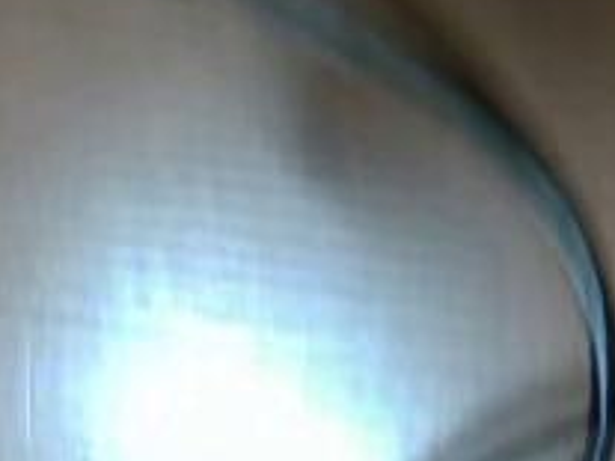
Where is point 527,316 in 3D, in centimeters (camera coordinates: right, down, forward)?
(3.6, 1.4, 15.4)

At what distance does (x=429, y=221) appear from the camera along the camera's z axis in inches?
6.01

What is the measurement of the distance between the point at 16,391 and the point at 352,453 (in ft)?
0.193

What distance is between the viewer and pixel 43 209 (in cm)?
16.1

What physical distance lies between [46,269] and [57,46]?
37 millimetres

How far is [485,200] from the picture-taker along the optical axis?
0.494ft

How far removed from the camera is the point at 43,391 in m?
0.169

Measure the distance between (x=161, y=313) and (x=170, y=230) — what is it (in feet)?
0.048

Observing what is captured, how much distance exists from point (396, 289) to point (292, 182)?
2.4cm

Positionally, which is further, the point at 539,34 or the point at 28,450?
the point at 28,450

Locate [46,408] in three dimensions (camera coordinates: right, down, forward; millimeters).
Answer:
(-45, 31, 170)

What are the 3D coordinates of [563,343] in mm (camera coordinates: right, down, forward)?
(41, 18, 155)

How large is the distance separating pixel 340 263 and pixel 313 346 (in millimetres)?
15

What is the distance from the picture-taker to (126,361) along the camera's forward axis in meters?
0.166

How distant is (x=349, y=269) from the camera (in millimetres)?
156

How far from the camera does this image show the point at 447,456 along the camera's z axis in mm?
162

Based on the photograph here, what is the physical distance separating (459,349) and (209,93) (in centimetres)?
5.7

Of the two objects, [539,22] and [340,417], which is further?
[340,417]

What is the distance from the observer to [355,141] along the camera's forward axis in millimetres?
151

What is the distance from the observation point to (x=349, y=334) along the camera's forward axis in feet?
0.522
